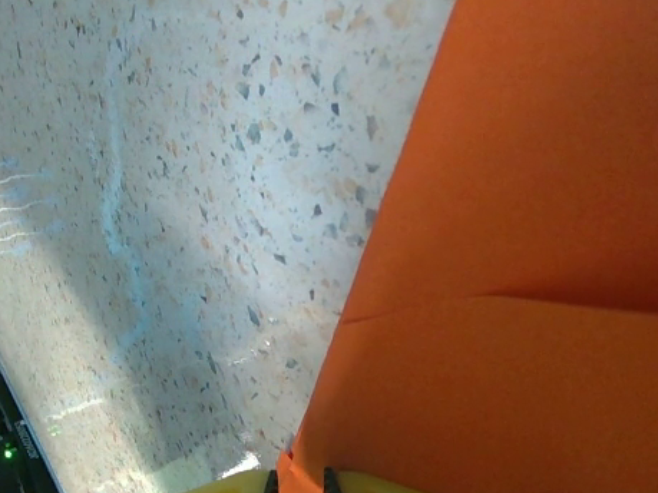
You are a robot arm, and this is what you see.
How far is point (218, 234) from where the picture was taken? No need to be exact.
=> 11 cm
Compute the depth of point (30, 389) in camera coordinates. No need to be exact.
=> 36 cm
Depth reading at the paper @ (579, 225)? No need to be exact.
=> 5 cm
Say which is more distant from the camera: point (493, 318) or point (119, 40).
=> Point (119, 40)
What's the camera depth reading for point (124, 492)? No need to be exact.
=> 23 cm
